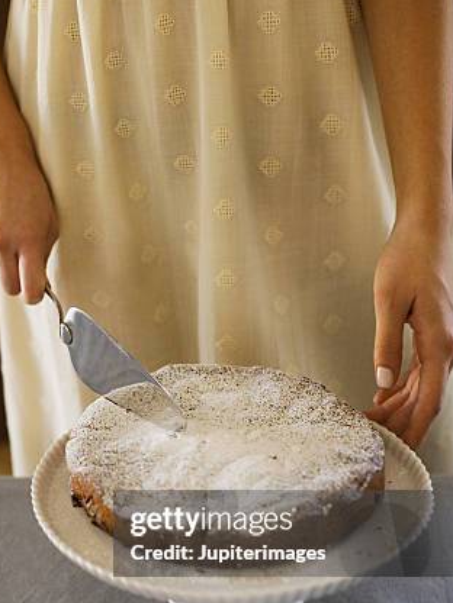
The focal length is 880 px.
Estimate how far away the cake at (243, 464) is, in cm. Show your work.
Endpoints: (66, 464), (384, 464)
Physical size ≈ 24.1 cm
Size in the image = 384 − 66 = 318 px
Distance from the camera = focal length × physical size / size in the image = 880 × 24.1 / 318 = 66.7 cm
